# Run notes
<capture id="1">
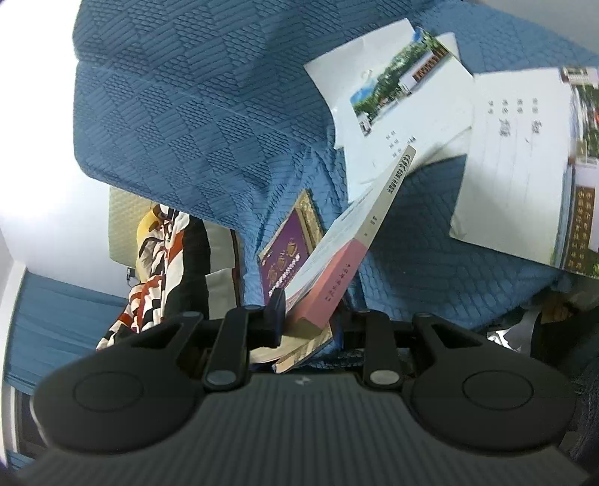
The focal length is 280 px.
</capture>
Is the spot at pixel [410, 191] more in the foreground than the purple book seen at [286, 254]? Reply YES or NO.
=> YES.
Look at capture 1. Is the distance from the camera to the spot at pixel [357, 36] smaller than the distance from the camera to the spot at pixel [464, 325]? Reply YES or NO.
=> NO.
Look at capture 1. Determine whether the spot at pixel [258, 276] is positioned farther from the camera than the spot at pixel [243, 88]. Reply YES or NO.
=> YES.
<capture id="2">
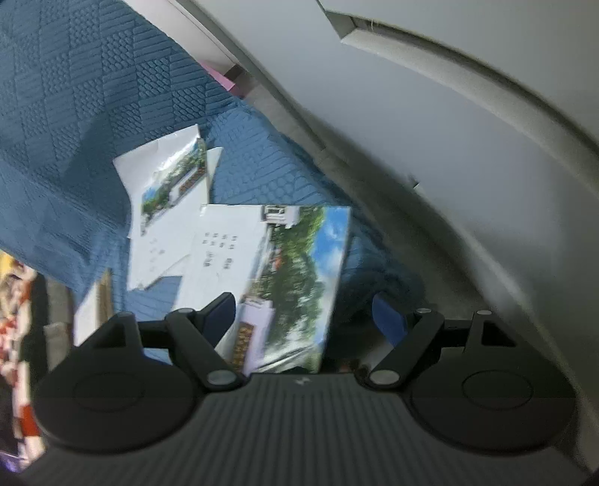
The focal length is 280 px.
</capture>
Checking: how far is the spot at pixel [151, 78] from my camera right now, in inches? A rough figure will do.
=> 13 inches.
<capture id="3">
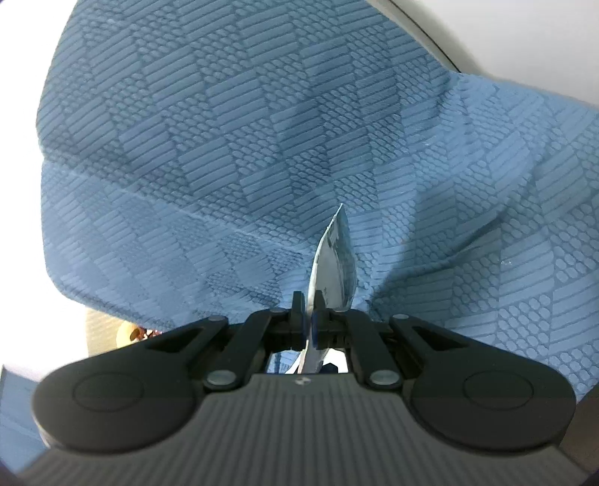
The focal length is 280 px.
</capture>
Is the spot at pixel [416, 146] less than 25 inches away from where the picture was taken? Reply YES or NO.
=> YES.
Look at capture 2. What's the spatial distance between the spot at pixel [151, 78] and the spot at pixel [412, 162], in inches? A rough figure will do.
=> 15 inches.
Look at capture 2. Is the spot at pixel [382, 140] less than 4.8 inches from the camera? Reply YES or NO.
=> NO.
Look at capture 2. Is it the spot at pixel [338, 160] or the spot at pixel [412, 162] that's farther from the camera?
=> The spot at pixel [338, 160].
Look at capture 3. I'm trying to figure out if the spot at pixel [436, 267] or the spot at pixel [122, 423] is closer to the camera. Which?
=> The spot at pixel [122, 423].
